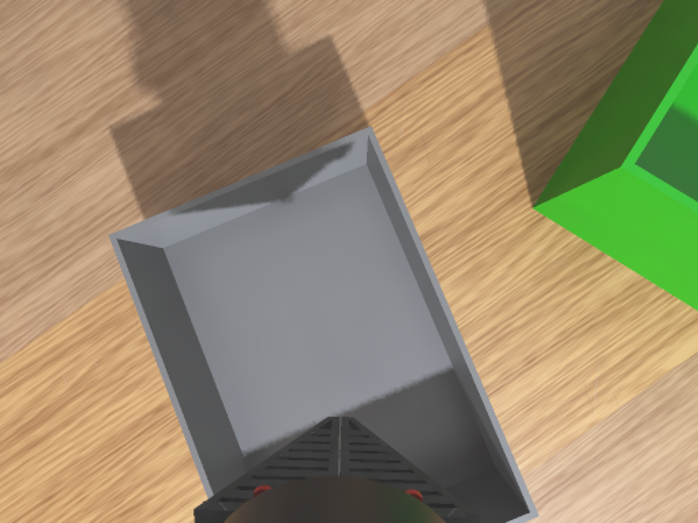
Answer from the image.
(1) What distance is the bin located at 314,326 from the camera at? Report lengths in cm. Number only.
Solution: 24.3
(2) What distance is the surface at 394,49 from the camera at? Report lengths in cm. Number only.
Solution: 25.6
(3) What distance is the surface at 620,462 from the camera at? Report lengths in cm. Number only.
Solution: 23.8
